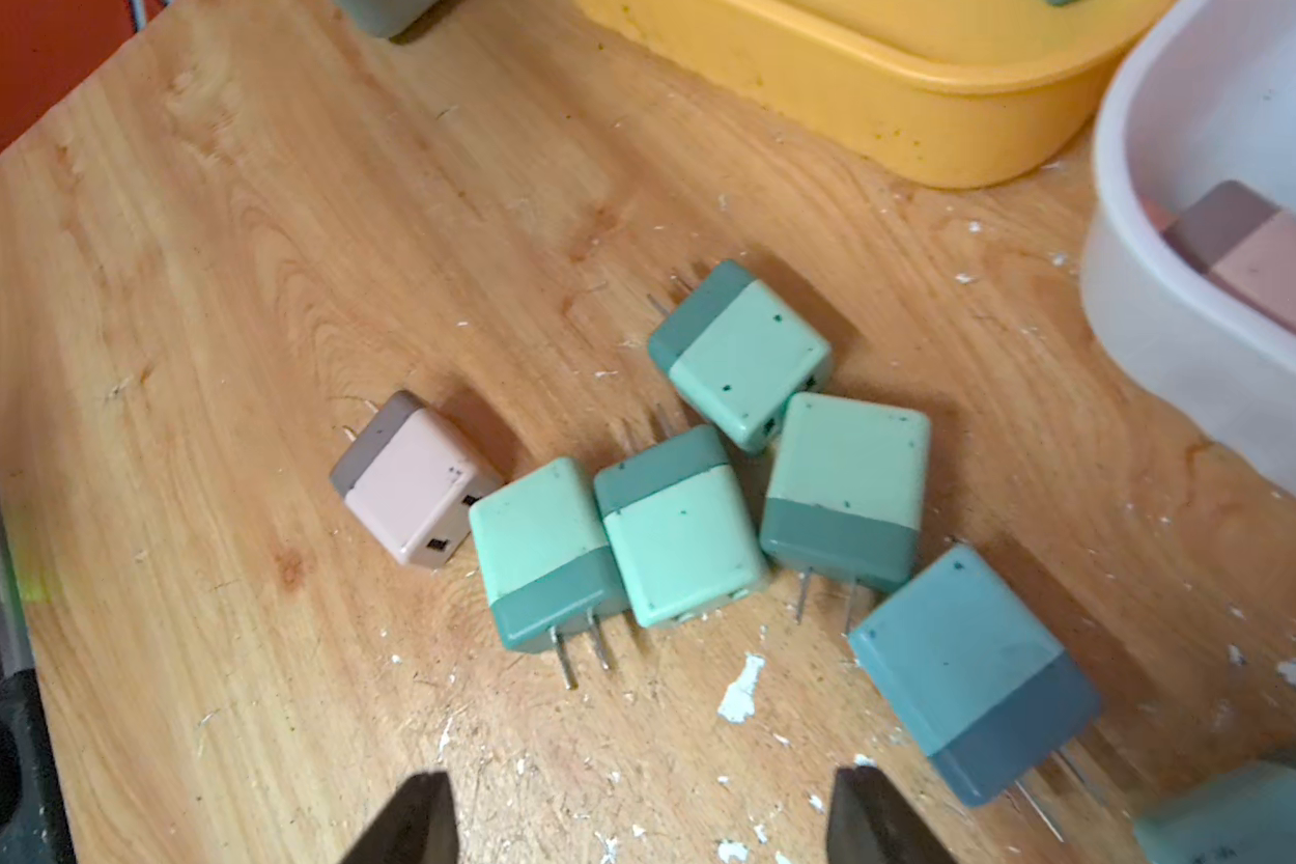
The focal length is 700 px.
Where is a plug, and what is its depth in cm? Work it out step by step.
Pixel: (409, 474)
Edges: (368, 529), (460, 437)
Apparent span = √((460 − 368)² + (529 − 437)²) = 130 px
Actual span ≈ 4.2 cm
Depth = focal length × actual span / apparent span = 700 × 4.2 / 130 = 22.6 cm
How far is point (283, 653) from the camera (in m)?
0.258
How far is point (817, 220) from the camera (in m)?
0.251
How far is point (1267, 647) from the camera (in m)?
0.177
